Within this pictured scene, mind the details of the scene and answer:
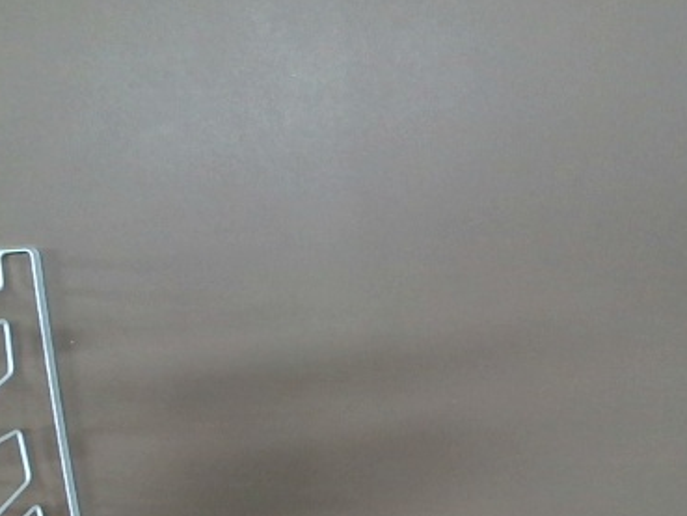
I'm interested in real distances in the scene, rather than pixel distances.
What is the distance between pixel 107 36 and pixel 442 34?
240 mm

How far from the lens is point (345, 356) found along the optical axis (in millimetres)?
557

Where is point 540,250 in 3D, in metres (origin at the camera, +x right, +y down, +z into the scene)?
(0.150, -0.005, 0.557)

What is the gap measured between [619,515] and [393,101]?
1.245 feet

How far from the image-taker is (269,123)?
21.17 inches

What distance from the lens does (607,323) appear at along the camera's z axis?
566 millimetres

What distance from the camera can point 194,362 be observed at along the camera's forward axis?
0.55 meters

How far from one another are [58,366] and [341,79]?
30.5 cm

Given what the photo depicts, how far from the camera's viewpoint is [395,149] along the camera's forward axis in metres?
0.54

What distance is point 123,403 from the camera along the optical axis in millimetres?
552

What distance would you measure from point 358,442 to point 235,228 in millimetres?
194

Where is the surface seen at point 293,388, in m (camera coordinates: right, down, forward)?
(-0.040, 0.102, 0.558)

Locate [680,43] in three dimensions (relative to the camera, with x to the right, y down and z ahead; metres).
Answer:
(0.245, -0.155, 0.547)

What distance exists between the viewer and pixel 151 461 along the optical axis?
1.830ft

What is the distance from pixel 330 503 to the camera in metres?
0.57

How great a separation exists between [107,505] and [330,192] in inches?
12.06

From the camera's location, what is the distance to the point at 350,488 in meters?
0.57

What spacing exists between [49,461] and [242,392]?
165 millimetres
